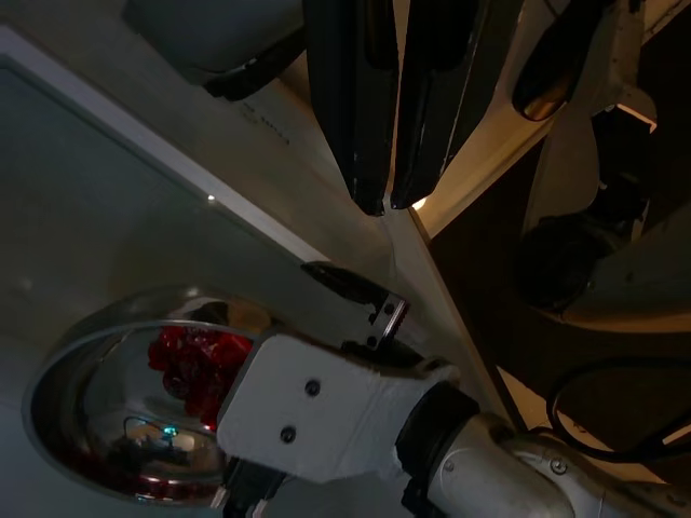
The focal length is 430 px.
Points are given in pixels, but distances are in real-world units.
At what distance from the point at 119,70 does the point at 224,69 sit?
0.07 meters

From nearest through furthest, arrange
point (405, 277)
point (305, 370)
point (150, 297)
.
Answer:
point (305, 370)
point (150, 297)
point (405, 277)

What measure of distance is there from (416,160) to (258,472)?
138 mm

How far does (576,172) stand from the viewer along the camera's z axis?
0.42 m

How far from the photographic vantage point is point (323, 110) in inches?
2.91

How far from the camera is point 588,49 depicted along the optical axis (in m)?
0.50

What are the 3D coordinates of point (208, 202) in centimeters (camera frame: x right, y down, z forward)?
(-8.2, -3.9, 25.7)

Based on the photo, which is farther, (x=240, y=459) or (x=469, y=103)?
(x=240, y=459)

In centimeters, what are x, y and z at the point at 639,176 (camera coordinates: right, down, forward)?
(28.5, -8.7, 40.8)

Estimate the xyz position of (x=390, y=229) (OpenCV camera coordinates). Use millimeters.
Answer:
(47, -39, 448)

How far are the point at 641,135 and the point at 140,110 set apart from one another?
0.46 meters

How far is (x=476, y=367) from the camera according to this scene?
30.6 cm

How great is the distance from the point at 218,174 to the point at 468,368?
216mm

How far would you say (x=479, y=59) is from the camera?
67 millimetres

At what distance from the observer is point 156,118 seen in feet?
0.79

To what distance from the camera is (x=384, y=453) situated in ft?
0.61

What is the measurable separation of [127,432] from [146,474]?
0.03 metres

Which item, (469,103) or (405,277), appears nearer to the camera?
(469,103)

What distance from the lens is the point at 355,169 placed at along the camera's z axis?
0.08 metres

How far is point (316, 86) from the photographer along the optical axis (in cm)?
7.2

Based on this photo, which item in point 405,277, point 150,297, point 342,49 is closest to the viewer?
point 342,49

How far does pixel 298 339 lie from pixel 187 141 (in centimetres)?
16.2

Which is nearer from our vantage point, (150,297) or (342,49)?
(342,49)
